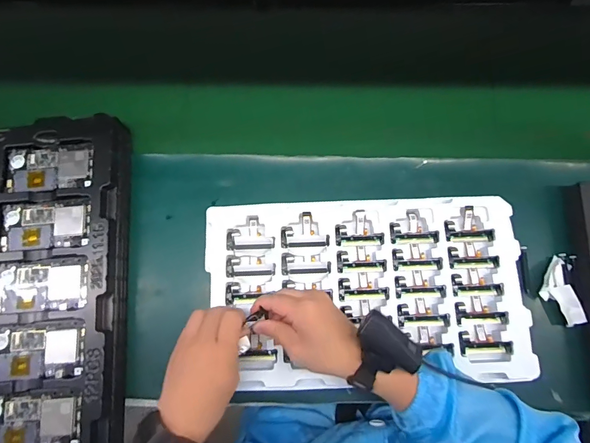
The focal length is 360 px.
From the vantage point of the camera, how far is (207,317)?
41.4 centimetres

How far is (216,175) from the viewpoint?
0.539 meters

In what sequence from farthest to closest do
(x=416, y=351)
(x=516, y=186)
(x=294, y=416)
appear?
(x=294, y=416), (x=516, y=186), (x=416, y=351)

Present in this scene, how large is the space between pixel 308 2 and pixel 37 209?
57.9 cm

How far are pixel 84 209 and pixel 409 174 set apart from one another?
47.0 centimetres

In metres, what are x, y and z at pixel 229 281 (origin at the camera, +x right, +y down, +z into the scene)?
(-0.090, 0.083, 0.502)

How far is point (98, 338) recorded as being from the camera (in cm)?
46.2

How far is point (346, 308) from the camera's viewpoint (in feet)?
1.621

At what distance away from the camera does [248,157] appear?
0.534 metres

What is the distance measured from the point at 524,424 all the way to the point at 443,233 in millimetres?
237

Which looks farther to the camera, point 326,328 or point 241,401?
point 241,401

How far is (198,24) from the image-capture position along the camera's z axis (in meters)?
0.618

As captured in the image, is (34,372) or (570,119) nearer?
(34,372)

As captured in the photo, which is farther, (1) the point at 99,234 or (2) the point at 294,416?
(2) the point at 294,416

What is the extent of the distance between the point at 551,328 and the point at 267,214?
419 millimetres

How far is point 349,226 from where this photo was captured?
1.705ft

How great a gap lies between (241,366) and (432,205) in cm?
34.2

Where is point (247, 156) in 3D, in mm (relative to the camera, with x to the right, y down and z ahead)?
(-70, -96, 535)

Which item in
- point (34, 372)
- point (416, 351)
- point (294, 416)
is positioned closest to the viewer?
point (416, 351)

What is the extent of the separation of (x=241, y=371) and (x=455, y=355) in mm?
279

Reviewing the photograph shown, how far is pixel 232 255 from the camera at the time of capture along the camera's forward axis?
513 millimetres

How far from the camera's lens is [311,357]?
15.48 inches

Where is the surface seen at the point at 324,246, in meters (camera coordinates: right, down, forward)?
(0.042, 0.036, 0.511)
